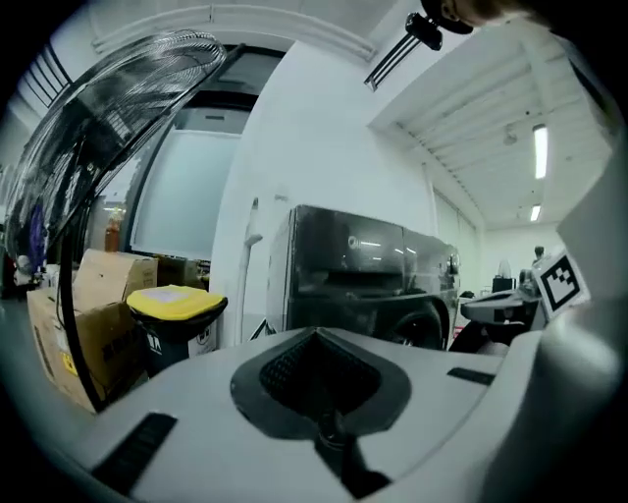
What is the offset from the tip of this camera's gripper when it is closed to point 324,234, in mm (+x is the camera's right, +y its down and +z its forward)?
(10, -82, 105)

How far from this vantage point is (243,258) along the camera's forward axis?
41.3 cm

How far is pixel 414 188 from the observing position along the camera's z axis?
1.590 m

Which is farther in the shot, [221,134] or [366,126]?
[366,126]

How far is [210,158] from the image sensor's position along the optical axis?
109.6 cm

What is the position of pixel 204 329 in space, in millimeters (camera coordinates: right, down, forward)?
(-499, 353, 558)

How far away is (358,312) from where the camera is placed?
21.6 cm

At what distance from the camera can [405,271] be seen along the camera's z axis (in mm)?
253

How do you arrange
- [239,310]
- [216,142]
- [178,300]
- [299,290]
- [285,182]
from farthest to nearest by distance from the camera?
[216,142], [285,182], [178,300], [239,310], [299,290]

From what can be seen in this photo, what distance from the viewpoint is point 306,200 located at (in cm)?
103.4

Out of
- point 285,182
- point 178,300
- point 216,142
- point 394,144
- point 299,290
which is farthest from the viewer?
point 394,144

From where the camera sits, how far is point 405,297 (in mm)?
250

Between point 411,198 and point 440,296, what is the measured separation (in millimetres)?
1700

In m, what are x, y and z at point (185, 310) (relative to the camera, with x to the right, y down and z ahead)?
(-0.507, 0.230, 0.470)

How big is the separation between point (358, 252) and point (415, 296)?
6.62 inches

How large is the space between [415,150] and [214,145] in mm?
2566

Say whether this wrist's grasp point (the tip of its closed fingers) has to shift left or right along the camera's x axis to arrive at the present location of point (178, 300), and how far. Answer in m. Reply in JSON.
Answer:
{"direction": "left", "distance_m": 0.592}

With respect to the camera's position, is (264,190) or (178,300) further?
(264,190)

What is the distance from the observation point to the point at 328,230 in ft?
0.713

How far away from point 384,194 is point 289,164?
3.119 feet

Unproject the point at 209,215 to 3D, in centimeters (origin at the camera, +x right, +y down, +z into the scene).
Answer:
(-86.7, -32.5, 109.1)

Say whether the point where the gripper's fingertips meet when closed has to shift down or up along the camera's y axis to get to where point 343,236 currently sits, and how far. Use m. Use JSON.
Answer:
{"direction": "up", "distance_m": 0.080}

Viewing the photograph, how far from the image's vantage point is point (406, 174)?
5.068ft

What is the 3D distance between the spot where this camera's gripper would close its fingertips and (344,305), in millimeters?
112

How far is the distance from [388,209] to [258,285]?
4.395 feet

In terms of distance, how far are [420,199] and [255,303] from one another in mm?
2163

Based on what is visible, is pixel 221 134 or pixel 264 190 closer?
pixel 264 190
